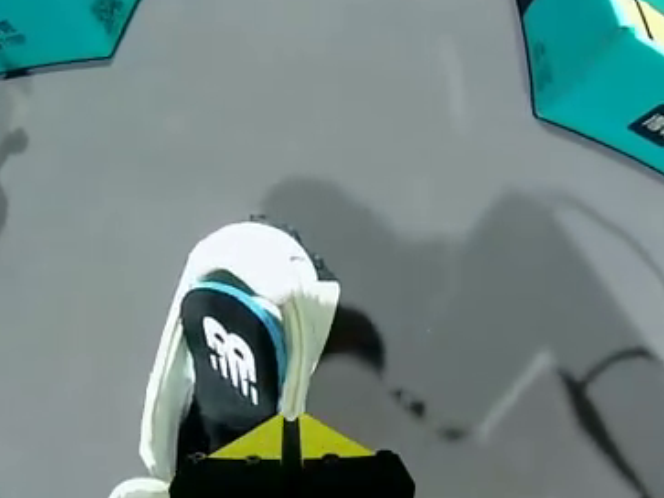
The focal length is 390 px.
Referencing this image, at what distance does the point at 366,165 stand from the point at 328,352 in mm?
140

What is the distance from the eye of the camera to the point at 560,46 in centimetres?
24.6

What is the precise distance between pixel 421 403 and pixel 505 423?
0.08 m

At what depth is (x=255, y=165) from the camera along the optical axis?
28.6 centimetres

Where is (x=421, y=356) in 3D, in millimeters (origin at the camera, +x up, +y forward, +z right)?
(-76, 268, 66)

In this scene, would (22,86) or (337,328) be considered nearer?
(337,328)

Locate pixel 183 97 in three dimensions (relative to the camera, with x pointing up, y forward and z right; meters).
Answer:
(0.130, 0.295, -0.122)

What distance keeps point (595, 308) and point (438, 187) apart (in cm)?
17.5

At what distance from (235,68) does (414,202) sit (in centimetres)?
18.6

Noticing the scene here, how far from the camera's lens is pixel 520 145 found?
11.59 inches

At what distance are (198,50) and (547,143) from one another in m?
0.32

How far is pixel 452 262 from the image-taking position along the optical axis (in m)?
0.28

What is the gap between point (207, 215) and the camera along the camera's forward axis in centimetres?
28.0

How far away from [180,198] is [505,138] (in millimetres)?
269

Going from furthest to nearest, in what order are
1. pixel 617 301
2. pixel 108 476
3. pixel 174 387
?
pixel 617 301
pixel 108 476
pixel 174 387

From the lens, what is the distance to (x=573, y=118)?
0.908 ft

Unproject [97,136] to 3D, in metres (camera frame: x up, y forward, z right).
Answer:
(0.104, 0.289, -0.204)

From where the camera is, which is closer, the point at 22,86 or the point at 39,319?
the point at 39,319

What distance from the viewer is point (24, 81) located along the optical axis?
299 millimetres

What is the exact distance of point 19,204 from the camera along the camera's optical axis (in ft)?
0.91

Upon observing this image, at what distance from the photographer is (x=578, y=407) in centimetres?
26.4

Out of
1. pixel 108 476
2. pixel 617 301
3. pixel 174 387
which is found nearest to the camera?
pixel 174 387

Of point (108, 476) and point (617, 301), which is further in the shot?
point (617, 301)
